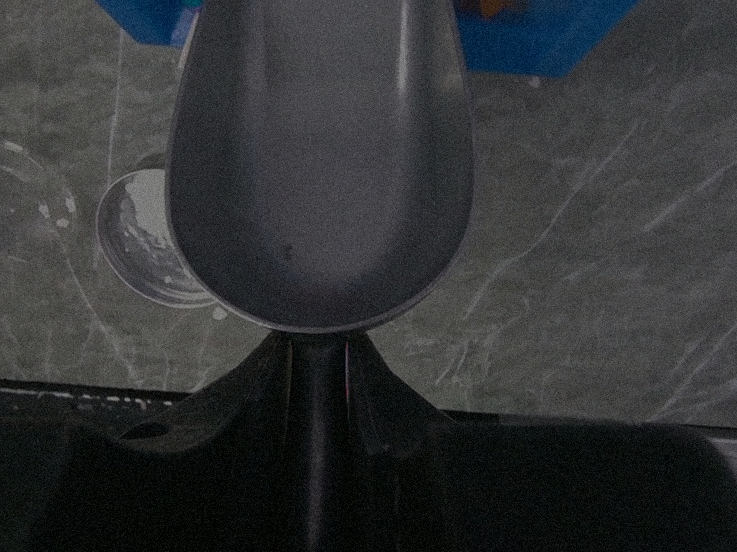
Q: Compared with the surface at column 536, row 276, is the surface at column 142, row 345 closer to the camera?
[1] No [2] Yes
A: [1]
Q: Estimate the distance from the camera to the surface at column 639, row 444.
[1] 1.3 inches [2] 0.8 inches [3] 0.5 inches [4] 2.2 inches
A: [1]
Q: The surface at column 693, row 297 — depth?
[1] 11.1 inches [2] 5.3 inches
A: [1]
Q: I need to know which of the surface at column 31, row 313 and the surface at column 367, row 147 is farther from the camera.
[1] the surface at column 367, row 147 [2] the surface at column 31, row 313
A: [2]
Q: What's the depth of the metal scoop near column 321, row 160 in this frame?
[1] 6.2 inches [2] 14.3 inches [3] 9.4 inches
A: [1]
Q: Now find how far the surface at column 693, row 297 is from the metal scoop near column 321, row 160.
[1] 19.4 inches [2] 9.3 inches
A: [2]
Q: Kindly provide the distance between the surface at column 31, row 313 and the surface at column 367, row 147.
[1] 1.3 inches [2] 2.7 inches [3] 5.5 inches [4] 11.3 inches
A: [4]
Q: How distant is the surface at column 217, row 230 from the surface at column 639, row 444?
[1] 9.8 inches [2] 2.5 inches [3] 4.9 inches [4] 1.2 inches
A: [3]
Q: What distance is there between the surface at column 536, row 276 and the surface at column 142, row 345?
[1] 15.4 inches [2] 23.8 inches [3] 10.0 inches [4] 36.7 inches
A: [3]
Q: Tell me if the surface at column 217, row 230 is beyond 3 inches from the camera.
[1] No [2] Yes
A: [2]
